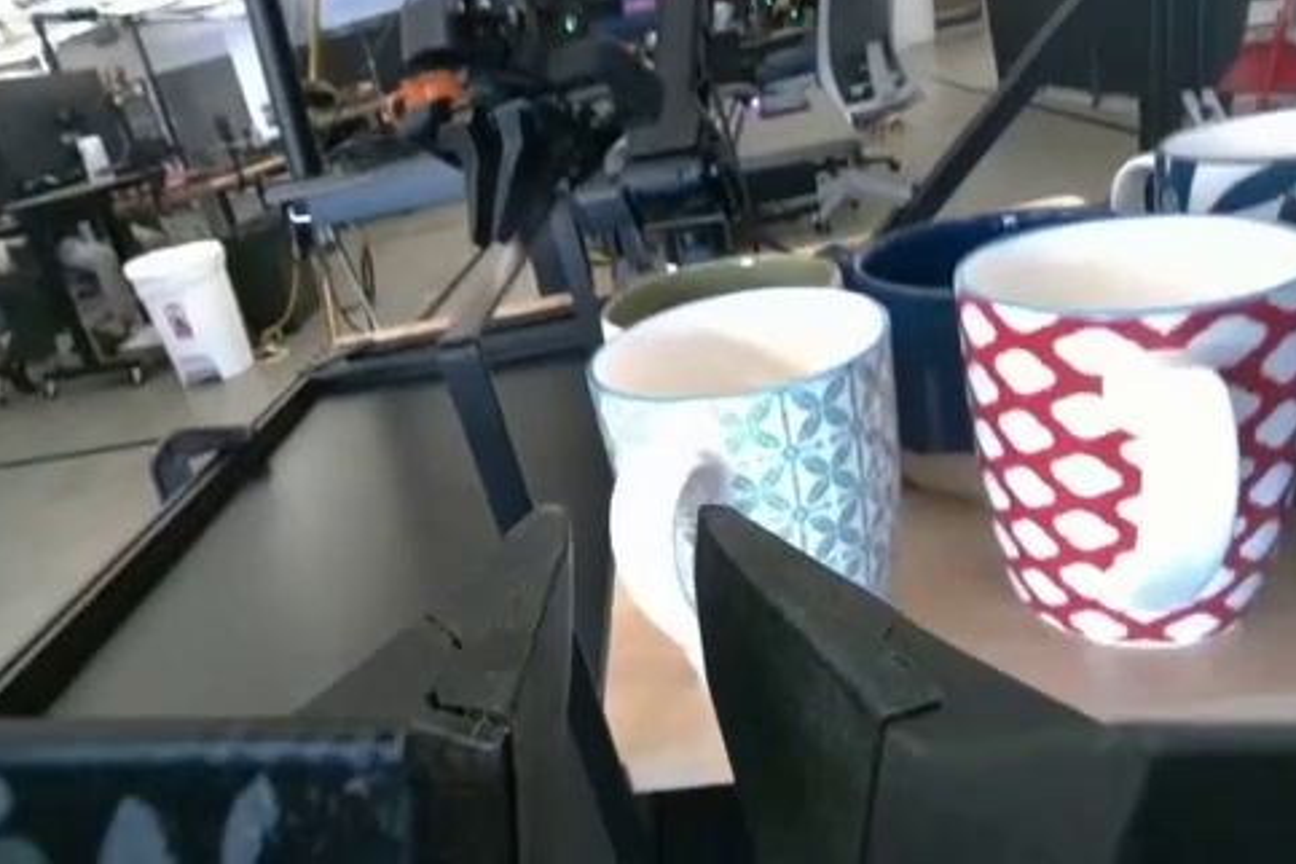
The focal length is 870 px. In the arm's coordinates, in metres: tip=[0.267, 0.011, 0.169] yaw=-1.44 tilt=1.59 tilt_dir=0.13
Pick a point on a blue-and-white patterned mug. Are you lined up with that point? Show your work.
Blue-and-white patterned mug: pixel (1230, 165)
Where the gripper would land if it went straight down: below the image
Error right in the image ≈ 0.223 m
Error up in the image ≈ 0.209 m
Image right, in the arm's axes = (cos(yaw), sin(yaw)) = (cos(-1.44), sin(-1.44)) = (0.130, -0.991)
Image up, in the arm's axes = (-sin(yaw), cos(yaw)) = (0.991, 0.130)
Move = error right * image right + error up * image up = 0.223 * (0.130, -0.991) + 0.209 * (0.991, 0.130) = (0.236, -0.194) m
Target = tip + move = (0.267, 0.011) + (0.236, -0.194) = (0.503, -0.183) m
Distance to move = sqrt(0.236^2 + (-0.194)^2) = 0.306 m
Lined up (within 0.02 m)? 0.306 >= 0.02, so no
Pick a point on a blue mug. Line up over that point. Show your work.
Blue mug: pixel (943, 462)
Where the gripper would land if it went straight down: below the image
Error right in the image ≈ 0.116 m
Error up in the image ≈ 0.205 m
Image right, in the arm's axes = (cos(yaw), sin(yaw)) = (cos(-1.44), sin(-1.44)) = (0.130, -0.991)
Image up, in the arm's axes = (-sin(yaw), cos(yaw)) = (0.991, 0.130)
Move = error right * image right + error up * image up = 0.116 * (0.130, -0.991) + 0.205 * (0.991, 0.130) = (0.218, -0.088) m
Target = tip + move = (0.267, 0.011) + (0.218, -0.088) = (0.485, -0.077) m
Distance to move = sqrt(0.218^2 + (-0.088)^2) = 0.235 m
Lined up before the move (within 0.02 m)? 0.235 >= 0.02, so no
